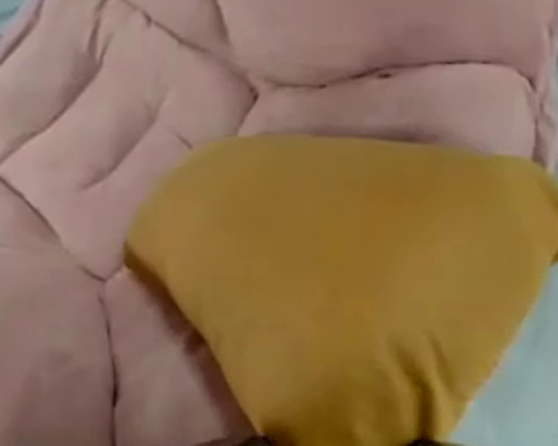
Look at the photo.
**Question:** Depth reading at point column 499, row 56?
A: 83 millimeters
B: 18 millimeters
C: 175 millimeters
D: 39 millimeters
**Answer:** C

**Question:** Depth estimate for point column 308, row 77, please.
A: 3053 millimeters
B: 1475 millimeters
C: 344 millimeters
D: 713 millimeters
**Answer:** C

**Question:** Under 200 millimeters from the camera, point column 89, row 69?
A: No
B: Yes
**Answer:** A

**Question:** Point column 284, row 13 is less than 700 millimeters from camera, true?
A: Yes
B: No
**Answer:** A

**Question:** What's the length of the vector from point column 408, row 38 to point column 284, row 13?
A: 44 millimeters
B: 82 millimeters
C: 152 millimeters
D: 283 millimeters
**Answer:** C

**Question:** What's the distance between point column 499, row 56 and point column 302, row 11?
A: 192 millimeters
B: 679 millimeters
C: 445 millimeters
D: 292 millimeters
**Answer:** A

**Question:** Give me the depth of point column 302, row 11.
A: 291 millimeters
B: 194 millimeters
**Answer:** A

